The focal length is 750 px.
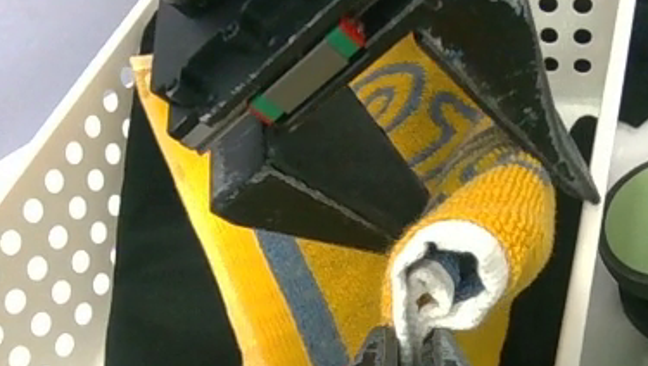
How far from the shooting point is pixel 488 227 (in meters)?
0.135

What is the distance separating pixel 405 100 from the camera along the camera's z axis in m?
0.231

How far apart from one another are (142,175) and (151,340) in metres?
0.074

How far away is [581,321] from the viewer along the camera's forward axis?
0.550ft

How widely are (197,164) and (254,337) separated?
7.2cm

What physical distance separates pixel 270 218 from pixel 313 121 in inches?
1.04

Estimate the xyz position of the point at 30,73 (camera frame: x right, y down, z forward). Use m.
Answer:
(-0.174, -0.064, 0.484)

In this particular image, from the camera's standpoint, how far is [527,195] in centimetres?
15.9

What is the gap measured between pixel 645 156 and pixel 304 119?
199 mm

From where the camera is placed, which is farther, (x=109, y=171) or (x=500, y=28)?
(x=109, y=171)

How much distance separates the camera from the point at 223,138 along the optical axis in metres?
0.191

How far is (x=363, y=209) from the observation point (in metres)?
0.191

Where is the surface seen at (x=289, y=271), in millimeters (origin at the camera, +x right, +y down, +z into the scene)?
(-11, 30, 252)

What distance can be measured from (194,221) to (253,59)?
131 mm

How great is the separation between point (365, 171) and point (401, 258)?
63 mm

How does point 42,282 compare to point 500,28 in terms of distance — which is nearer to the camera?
point 500,28

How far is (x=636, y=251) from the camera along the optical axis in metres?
0.235

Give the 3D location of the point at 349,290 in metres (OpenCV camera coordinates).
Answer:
(0.009, 0.035, 0.239)

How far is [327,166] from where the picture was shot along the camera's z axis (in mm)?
187

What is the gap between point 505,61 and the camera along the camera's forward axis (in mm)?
162

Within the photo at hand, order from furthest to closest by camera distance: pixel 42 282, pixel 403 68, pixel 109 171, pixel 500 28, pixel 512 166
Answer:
pixel 109 171, pixel 42 282, pixel 403 68, pixel 512 166, pixel 500 28

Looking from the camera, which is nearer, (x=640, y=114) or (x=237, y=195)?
(x=237, y=195)

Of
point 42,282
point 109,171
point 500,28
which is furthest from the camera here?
point 109,171
